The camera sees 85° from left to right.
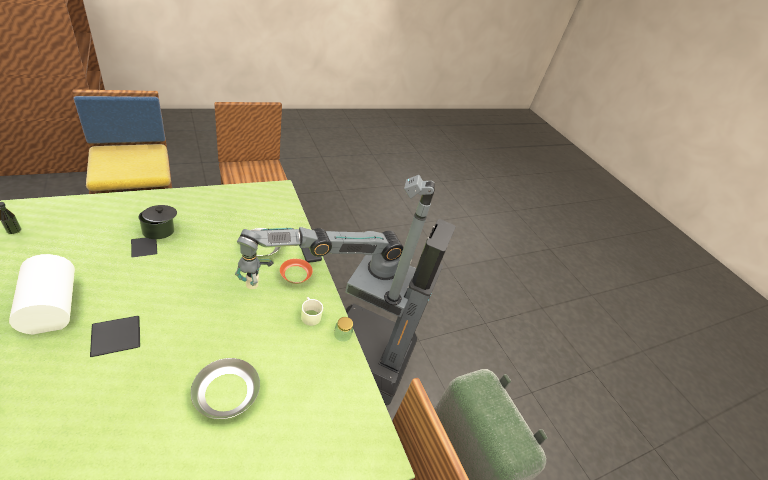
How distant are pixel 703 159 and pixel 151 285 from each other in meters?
5.453

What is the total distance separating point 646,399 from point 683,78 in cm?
369.6

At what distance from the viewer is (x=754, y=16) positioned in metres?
4.107

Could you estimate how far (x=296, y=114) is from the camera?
5130 millimetres

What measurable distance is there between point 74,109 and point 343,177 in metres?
2.292

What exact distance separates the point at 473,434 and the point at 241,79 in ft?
14.653

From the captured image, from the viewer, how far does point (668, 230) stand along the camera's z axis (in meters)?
4.912

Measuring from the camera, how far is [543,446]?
266.6cm

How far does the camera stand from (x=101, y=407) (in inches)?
62.17

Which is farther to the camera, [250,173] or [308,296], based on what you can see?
[250,173]

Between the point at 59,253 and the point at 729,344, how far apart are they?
4959mm

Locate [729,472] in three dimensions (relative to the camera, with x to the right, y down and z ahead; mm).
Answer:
(2286, 1538, 2797)

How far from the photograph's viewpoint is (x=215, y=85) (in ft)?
15.336

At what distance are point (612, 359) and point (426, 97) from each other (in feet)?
13.375

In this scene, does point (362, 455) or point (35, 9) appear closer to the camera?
point (362, 455)

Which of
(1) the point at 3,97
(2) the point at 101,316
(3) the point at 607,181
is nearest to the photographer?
(2) the point at 101,316

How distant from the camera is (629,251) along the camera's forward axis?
443.7 centimetres

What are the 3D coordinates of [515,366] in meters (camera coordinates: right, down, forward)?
(0.955, 0.919, 3.070)

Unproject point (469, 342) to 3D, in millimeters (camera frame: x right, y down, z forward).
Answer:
(636, 763, 3144)

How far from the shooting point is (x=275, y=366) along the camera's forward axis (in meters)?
1.839

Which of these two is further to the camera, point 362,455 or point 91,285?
point 91,285

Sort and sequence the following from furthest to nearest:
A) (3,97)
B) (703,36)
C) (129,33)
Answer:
(703,36) → (129,33) → (3,97)

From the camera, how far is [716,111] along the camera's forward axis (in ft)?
14.749
